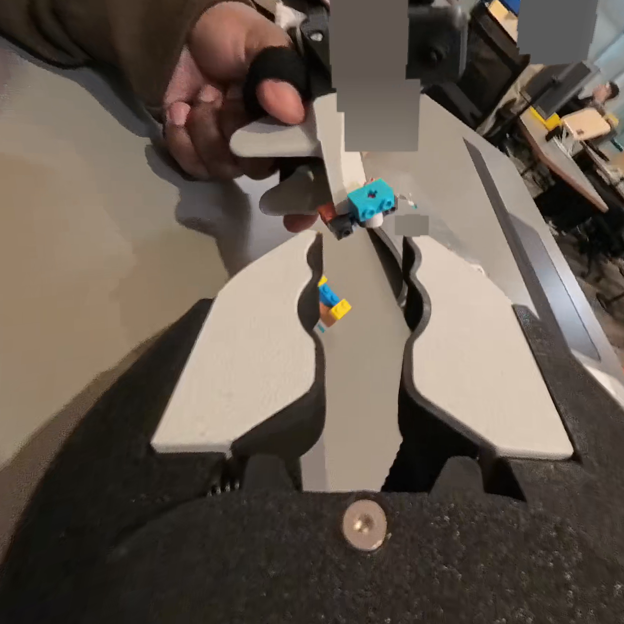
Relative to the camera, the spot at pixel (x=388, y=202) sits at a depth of 14.2 cm.
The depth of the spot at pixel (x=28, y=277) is 18.6 cm.
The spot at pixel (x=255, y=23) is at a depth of 19.1 cm.
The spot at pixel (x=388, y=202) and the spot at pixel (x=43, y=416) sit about 15.4 cm from each other.
